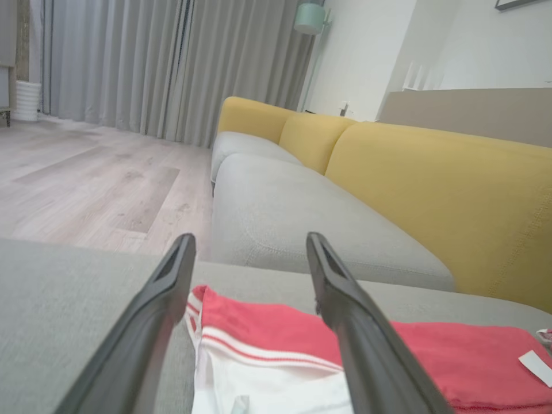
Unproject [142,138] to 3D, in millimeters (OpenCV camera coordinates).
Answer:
(-1489, -766, 3043)

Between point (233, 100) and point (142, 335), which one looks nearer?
point (142, 335)

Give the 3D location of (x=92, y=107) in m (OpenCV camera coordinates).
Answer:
(-2.132, -1.165, 3.101)

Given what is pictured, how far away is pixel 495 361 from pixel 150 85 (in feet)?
12.110

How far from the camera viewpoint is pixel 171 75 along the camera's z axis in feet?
10.509

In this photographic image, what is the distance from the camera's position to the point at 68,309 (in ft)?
0.756

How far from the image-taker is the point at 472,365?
28.1 cm

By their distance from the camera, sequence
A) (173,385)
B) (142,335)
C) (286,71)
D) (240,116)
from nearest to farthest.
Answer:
(142,335), (173,385), (240,116), (286,71)

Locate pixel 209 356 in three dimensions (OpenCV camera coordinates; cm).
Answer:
(-4.7, 10.5, 18.9)

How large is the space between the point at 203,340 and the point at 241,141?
189.5 centimetres

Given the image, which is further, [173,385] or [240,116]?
[240,116]

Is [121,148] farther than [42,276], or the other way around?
[121,148]

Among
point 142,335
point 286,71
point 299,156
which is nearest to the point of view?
point 142,335

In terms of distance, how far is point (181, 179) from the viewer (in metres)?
1.985

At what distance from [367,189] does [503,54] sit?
97.6 centimetres

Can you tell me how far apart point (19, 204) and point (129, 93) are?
8.427 ft

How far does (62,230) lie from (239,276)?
0.966 meters

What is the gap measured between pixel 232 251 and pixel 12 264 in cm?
39.1

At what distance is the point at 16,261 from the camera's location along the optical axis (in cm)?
27.7

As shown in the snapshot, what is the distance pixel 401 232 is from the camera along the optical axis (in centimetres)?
85.4

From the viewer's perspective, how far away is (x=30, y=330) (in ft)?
0.651

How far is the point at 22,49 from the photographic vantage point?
7.365 feet

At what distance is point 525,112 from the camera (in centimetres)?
100.3
